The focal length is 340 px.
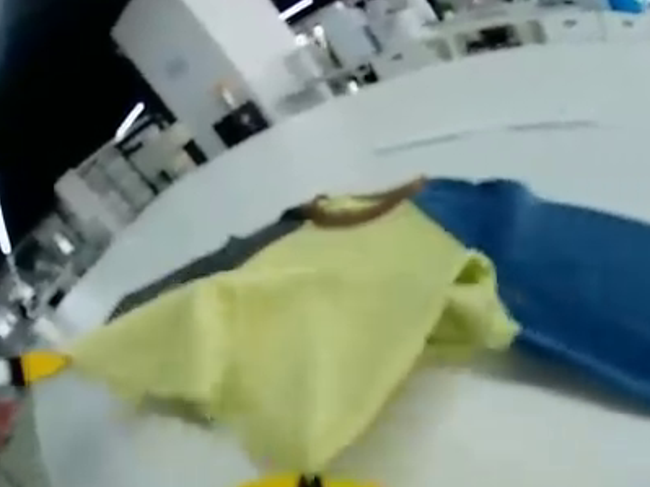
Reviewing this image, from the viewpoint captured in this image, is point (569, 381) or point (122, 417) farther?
point (122, 417)

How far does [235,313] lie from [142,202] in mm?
6065

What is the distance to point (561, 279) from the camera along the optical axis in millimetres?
162

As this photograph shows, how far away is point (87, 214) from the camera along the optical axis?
4723 millimetres

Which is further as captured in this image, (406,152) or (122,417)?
(406,152)

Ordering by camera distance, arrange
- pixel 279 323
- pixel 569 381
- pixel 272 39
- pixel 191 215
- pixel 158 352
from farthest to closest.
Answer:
pixel 272 39 → pixel 191 215 → pixel 158 352 → pixel 279 323 → pixel 569 381

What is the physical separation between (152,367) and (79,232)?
5855 mm

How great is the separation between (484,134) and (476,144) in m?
0.026

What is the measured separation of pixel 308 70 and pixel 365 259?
2553 millimetres

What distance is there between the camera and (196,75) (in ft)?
8.634

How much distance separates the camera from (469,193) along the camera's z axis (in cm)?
26.2

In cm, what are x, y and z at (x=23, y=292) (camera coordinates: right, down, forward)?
(-469.5, 47.6, 381.3)

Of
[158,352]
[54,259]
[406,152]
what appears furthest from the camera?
[54,259]

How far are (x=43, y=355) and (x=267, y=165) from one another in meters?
0.572

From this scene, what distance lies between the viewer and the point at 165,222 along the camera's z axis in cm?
90.3

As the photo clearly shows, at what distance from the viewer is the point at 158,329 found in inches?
9.54

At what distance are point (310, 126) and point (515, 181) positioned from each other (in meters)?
0.674

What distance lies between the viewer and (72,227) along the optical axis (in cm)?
455.1

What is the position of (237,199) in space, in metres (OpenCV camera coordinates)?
(-0.162, -0.086, 0.627)

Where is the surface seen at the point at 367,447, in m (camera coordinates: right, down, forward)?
(0.022, 0.097, 0.143)

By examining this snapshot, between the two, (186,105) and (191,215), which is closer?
(191,215)

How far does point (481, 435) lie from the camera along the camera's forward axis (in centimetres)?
12.3

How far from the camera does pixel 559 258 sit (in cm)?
17.4
